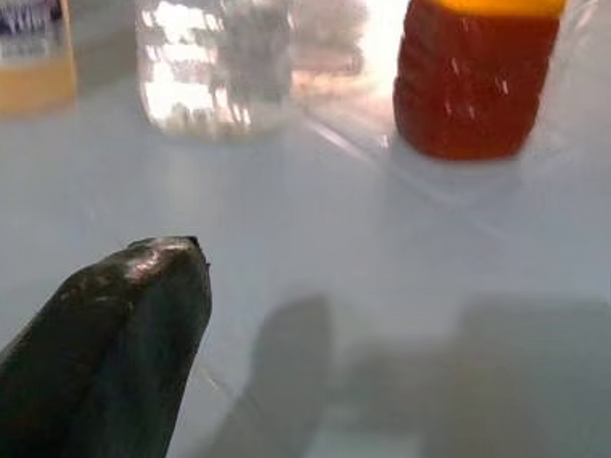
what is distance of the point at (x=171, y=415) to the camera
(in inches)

3.6 inches.

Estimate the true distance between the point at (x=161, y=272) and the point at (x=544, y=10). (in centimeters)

It comes to 20.1 centimeters.

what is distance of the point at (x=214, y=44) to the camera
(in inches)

Its depth is about 9.5 inches.

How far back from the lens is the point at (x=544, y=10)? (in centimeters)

23.4 centimeters, roughly.

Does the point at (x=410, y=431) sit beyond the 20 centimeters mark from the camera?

no

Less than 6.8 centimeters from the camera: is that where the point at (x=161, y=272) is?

no

